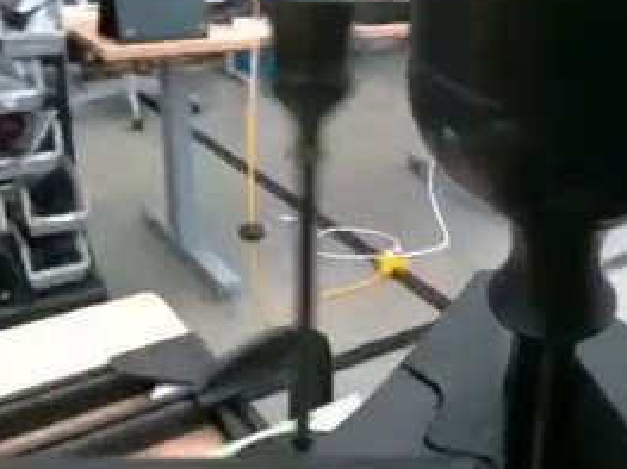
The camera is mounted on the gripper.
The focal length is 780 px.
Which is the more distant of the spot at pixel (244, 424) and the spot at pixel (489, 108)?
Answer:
the spot at pixel (244, 424)
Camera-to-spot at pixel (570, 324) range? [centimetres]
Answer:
Maybe 8 cm.
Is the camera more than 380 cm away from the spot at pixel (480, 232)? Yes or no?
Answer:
No
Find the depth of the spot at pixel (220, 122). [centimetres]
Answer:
It's roughly 392 cm from the lens.
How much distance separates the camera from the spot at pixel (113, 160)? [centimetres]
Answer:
351 cm or so.
